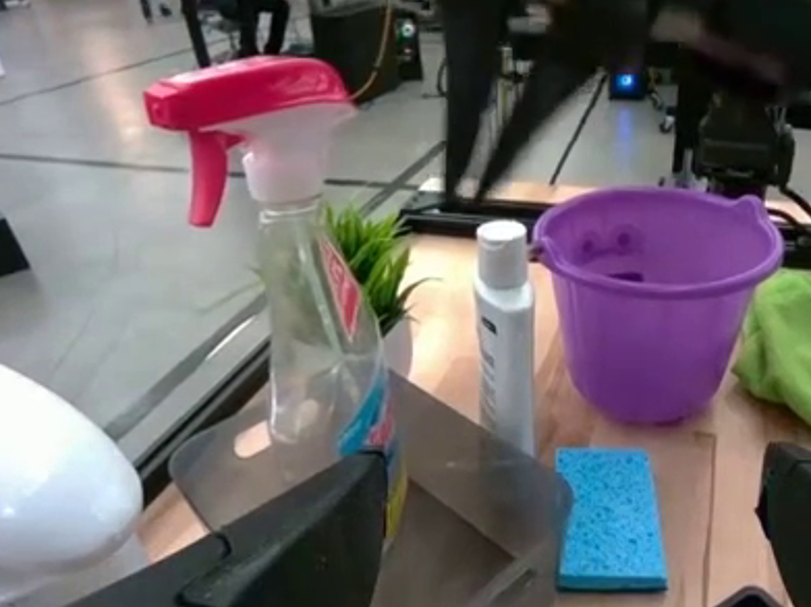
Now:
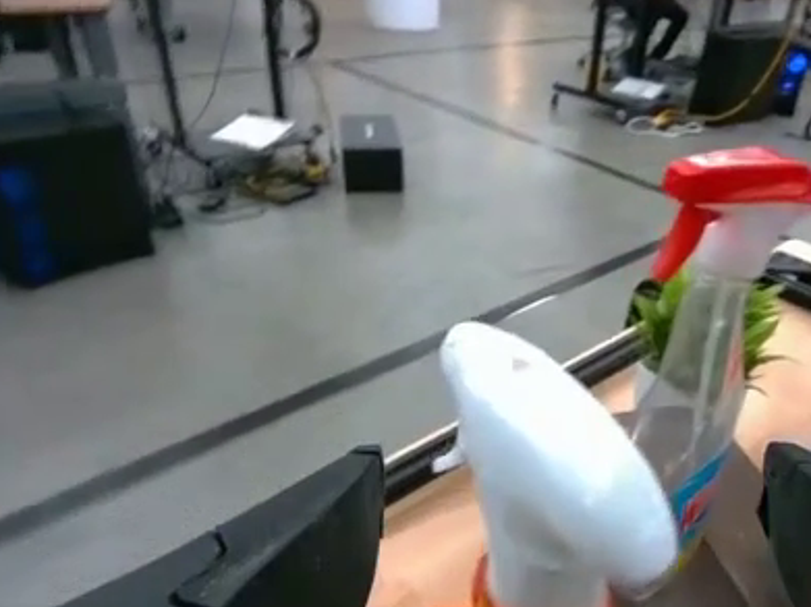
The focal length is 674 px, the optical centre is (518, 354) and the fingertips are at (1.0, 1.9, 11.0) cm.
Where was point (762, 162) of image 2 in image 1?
[263, 66]
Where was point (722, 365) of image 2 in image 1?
[331, 298]
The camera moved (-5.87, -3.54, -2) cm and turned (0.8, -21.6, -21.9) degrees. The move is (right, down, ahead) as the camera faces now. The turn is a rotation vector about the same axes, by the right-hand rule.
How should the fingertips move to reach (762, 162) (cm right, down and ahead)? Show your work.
In image 1: (263, 66)
Lens distortion: small
Corrected for the turn = (263, 66) rotated by (-0.8, 21.6, 21.9) degrees = (640, 63)
Shift in x = 640 - 762 = -122 px
Pixels from centre = 640 - 518 = 122 px
Depth = (focal length × move right - pixels from centre × move ahead) / shift = (674 × (-5.87) - 122 × (-2)) / (-122) = (-3956.38 - (-244)) / (-122) = -3712.38 / (-122) = 30.4 cm
Right of the camera = (x - centre x) × depth / focal length = (762 - 518) × 30.4 / 674 = 11.0 cm
Down from the camera = (y - centre y) × depth / focal length = (162 - 354) × 30.4 / 674 = -8.7 cm
Offset = (right, down, depth) - fingertips = (11.0, -8.7, 30.4) - (1.0, 1.9, 11.0) = (10.0, -10.6, 19.4) cm
Would closing now pinch that exact spot? no
